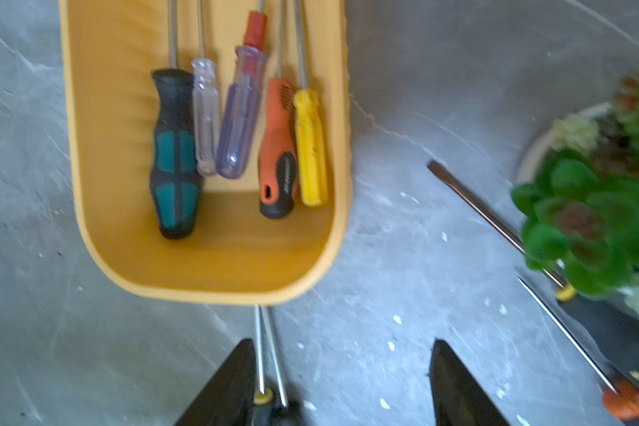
Which is closer to the gripper's fingertips, the black-and-teal screwdriver seen at (172,160) or the yellow screwdriver seen at (310,146)? Answer in a sentence.
Out of the black-and-teal screwdriver seen at (172,160) and the yellow screwdriver seen at (310,146), the TCP is closer to the yellow screwdriver.

Must the jaws be moved left so they line up with the orange-and-black screwdriver seen at (278,150)? True or false?
true

Can you tell me how I should move the hand, sideways, vertically and forward or back, to get to the purple-tinted screwdriver seen at (243,115)? Answer in inches. Answer in a sentence.
The three-part move needed to put the fingertips on the purple-tinted screwdriver seen at (243,115) is 2.4 inches left, 0.8 inches up and 6.0 inches forward.

